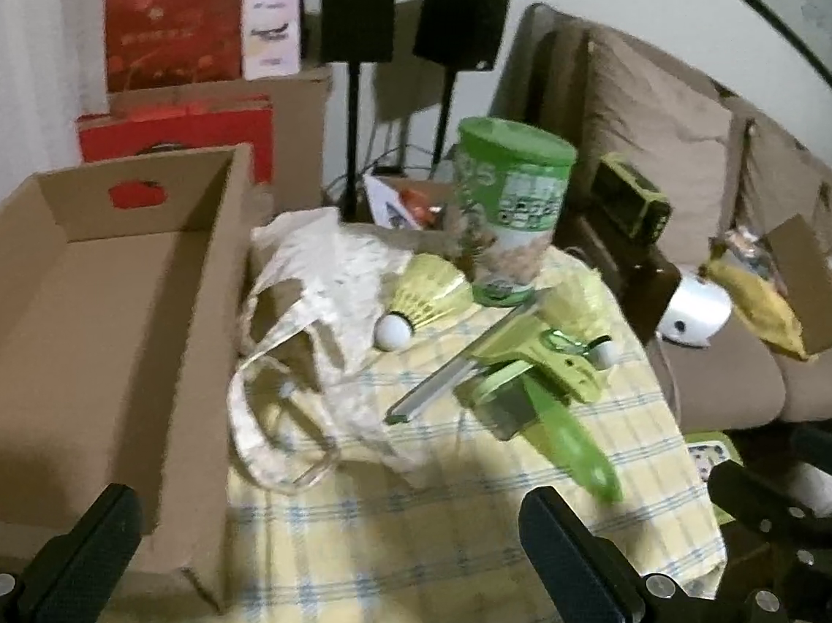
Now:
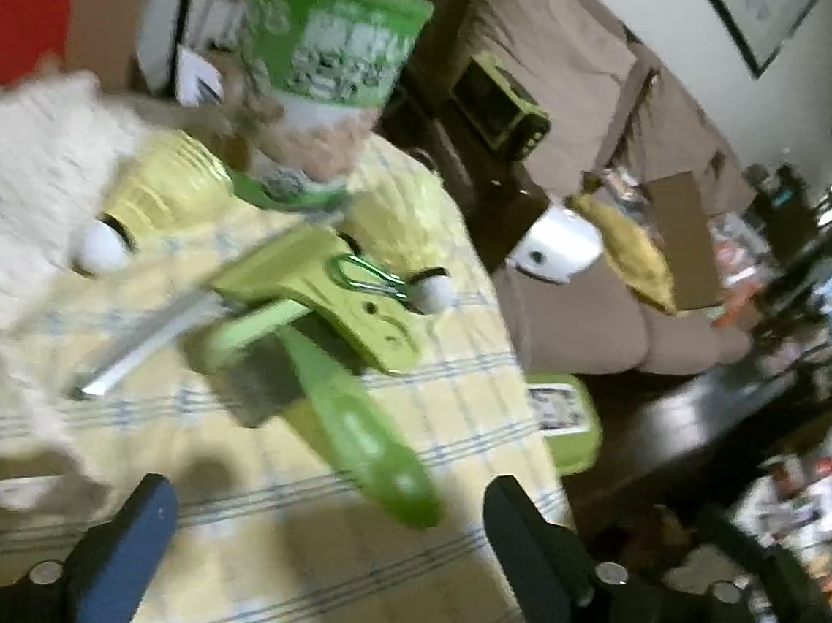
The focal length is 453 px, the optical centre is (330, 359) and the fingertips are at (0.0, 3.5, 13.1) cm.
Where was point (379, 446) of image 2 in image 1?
[581, 450]
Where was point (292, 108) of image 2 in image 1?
[501, 235]
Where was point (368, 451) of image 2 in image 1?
[575, 453]
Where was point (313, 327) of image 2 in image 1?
[536, 376]
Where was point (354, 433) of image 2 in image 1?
[566, 441]
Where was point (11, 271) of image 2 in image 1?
[350, 341]
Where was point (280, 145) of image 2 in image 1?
[496, 261]
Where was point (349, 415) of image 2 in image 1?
[563, 430]
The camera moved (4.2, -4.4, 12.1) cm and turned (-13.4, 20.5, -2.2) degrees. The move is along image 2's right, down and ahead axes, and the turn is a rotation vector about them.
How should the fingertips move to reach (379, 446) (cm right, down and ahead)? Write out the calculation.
Match in image 1: (581, 450)
Lens distortion: too large to triangulate
Estimated depth: about 19.8 cm
Right of the camera = (x - centre x) * depth / focal length = (379 - 330) * 19.8 / 453 = 2.1 cm
Down from the camera = (y - centre y) * depth / focal length = (446 - 359) * 19.8 / 453 = 3.8 cm
From the fingertips = (right, down, depth) - fingertips = (2.1, 3.8, 19.8) - (0.0, 3.5, 13.1) = (2.1, 0.3, 6.7) cm
Between the fingers? no
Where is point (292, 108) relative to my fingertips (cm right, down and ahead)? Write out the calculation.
Match in image 1: (501, 235)
Lens distortion: too large to triangulate
Estimated depth: about 21.0 cm
Right of the camera: about -2.0 cm
Down from the camera: about -13.1 cm
From the fingertips = (right, down, depth) - fingertips = (-2.0, -13.1, 21.0) - (0.0, 3.5, 13.1) = (-2.0, -16.6, 7.9) cm
Between the fingers? no
